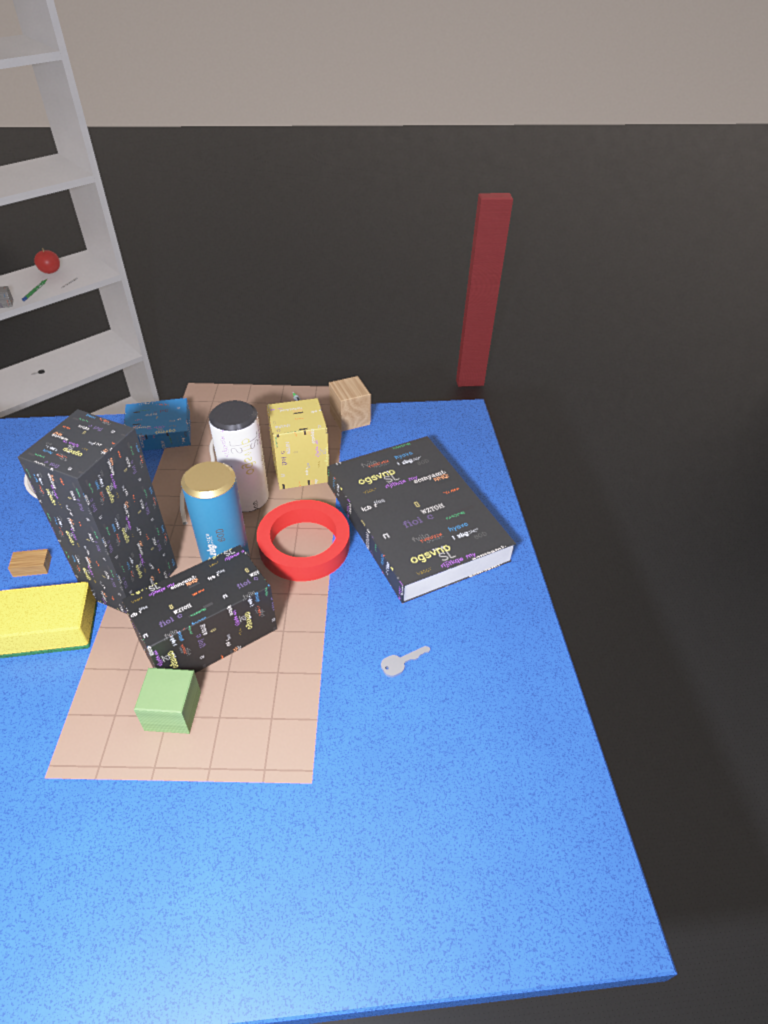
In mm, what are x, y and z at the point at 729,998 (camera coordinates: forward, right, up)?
(1202, 617, -869)

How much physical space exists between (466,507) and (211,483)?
298 millimetres

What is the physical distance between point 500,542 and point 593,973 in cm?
40.0

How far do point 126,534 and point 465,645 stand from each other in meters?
0.356

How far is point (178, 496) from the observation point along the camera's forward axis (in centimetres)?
83.5

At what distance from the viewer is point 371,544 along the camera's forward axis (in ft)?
2.508

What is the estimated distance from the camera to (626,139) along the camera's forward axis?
14.794ft

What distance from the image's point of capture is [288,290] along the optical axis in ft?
9.708

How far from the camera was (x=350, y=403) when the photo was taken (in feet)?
2.961

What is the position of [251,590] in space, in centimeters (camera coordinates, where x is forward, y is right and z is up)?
(64.5, -12.7, -7.5)

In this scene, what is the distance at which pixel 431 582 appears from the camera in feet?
2.398

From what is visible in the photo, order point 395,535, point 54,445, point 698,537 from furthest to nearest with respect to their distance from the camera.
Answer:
1. point 698,537
2. point 395,535
3. point 54,445

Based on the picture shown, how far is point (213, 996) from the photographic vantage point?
0.483 m

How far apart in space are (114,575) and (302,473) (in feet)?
0.870

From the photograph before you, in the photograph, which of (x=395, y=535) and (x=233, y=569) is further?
(x=395, y=535)

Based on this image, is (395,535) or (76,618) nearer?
(76,618)

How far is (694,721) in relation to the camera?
1.574 m

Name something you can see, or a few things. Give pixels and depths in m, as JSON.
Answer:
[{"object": "key", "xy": [399, 662], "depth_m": 0.675}]
